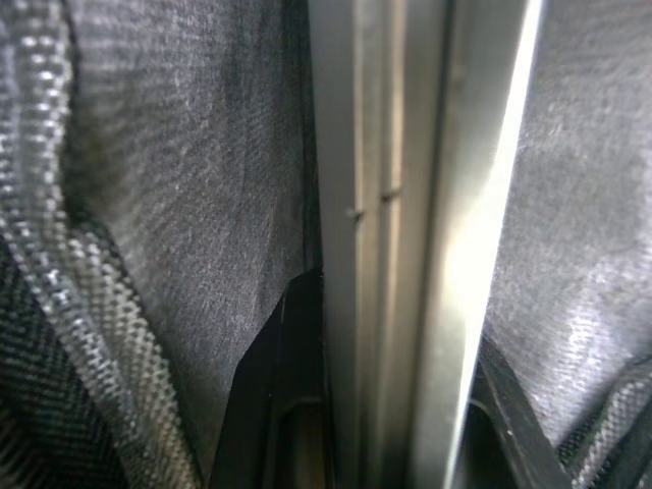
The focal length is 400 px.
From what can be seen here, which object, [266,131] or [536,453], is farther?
[266,131]

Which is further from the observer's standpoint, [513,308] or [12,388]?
[513,308]

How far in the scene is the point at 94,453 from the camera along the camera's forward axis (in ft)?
0.229

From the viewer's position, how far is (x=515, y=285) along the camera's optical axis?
0.269 ft

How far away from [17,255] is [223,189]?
0.040 metres

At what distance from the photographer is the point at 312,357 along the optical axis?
6.3 centimetres

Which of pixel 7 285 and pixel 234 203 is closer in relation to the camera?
pixel 7 285

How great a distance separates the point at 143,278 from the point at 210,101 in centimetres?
3.6

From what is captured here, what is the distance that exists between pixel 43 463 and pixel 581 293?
106 mm

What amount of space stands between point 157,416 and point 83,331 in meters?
0.022

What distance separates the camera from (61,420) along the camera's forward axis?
0.065 meters

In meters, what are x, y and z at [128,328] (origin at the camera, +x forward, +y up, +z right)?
(0.065, -0.014, -0.033)

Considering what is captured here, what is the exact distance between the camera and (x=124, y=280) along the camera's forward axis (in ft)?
0.207

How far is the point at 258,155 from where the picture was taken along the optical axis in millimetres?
94

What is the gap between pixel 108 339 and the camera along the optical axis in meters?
0.064

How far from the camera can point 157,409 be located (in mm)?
71

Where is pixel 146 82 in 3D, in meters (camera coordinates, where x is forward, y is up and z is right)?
(0.062, 0.026, -0.029)

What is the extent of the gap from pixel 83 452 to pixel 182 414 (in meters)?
0.017

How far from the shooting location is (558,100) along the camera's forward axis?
0.222 feet

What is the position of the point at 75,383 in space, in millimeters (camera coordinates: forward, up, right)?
(64, -23, -41)

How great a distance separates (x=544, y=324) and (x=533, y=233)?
0.077 feet
